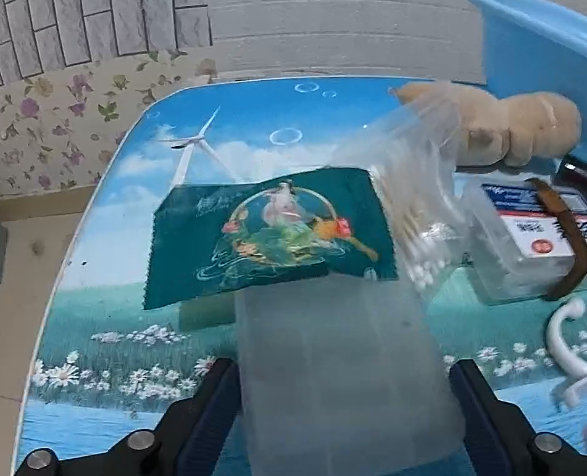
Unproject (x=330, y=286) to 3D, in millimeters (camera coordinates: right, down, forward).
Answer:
(11, 15, 115)

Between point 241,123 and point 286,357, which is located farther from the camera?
point 241,123

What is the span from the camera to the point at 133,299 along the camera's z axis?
15.9cm

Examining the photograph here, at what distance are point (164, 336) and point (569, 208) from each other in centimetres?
18.4

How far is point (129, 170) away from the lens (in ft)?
0.757

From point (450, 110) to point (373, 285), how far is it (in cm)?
12.0

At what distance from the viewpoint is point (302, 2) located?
0.633 m

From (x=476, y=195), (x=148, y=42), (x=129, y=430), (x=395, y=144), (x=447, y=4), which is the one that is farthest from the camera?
(x=148, y=42)

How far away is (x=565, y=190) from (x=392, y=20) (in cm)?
64.2

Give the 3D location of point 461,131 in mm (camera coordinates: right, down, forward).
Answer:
(87, -58, 181)

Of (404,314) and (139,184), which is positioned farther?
(139,184)

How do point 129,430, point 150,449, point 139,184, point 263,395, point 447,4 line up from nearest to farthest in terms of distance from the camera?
point 150,449 → point 263,395 → point 129,430 → point 139,184 → point 447,4

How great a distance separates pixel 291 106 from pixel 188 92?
0.102m

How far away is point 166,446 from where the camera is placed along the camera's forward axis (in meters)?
0.070

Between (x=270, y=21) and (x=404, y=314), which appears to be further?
(x=270, y=21)

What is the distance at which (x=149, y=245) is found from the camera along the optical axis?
18.2 centimetres

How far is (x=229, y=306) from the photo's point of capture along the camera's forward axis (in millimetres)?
153

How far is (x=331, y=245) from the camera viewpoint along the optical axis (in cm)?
11.7

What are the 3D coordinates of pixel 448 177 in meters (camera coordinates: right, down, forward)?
(0.067, -0.027, 0.154)

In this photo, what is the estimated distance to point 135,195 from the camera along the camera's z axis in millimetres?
211

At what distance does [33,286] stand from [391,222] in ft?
3.505

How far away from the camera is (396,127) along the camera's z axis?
0.183 m

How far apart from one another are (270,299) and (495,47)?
10.20 inches
